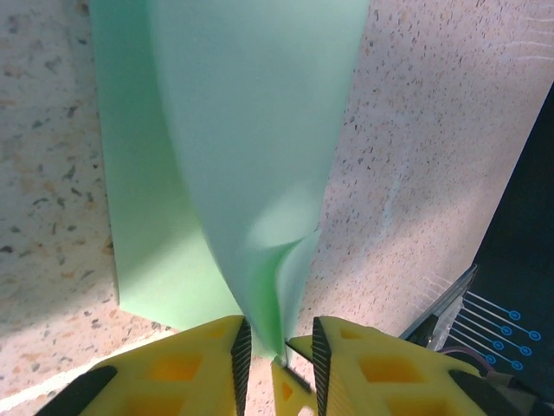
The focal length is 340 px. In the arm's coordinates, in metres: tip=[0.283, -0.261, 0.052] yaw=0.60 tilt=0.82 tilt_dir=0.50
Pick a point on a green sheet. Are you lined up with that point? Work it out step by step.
Green sheet: pixel (253, 73)
Where the gripper would land if lowered vertically: (198, 265)
Error right in the image ≈ 0.030 m
Error up in the image ≈ 0.060 m
Image right, in the arm's axes = (cos(yaw), sin(yaw)) = (cos(0.60), sin(0.60)) = (0.825, 0.565)
Image up, in the arm's axes = (-sin(yaw), cos(yaw)) = (-0.565, 0.825)
Move = error right · image right + error up · image up = 0.030 · (0.825, 0.565) + 0.060 · (-0.565, 0.825) = (-0.009, 0.066) m
New position = tip + move = (0.283, -0.261) + (-0.009, 0.066) = (0.274, -0.195) m
Length of the move = √((-0.009)² + 0.066²) = 0.067 m
Lined up (within 0.02 m)? 0.067 ≥ 0.02, so no
